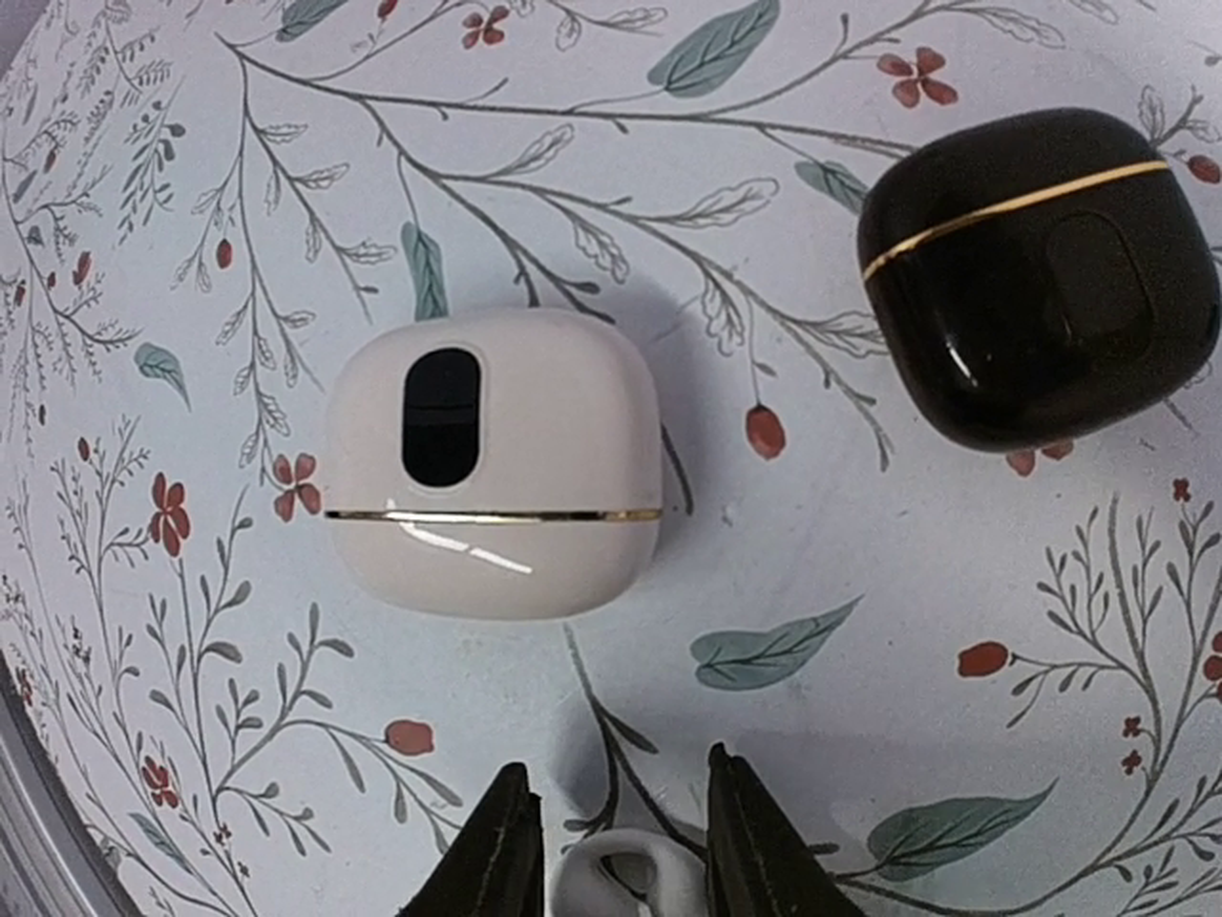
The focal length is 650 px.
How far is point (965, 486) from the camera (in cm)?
8.8
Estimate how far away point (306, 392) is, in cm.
12.1
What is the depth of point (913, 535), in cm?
8.9
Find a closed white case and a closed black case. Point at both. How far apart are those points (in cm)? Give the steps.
Closed white case: at (493, 465), depth ≈ 8.2 cm
Closed black case: at (1041, 274), depth ≈ 6.6 cm
Difference in the image plane ≈ 7.1 cm
Depth difference = 8.2 − 6.6 = 1.6 cm
Total distance = √(difference in the image plane² + depth difference²) = √(7.1² + 1.6²) = 7.3 cm
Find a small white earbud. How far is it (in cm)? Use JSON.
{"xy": [621, 883], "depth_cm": 9.8}
